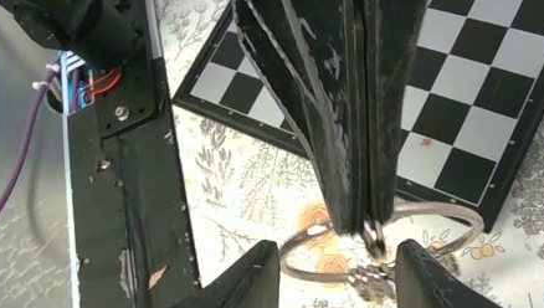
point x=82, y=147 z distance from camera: 58.1 centimeters
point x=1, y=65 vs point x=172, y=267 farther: Point x=1, y=65
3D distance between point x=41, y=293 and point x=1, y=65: 30.9 centimeters
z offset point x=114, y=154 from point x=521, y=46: 16.2 centimeters
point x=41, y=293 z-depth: 53.1 centimeters
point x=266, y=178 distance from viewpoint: 47.4 centimeters
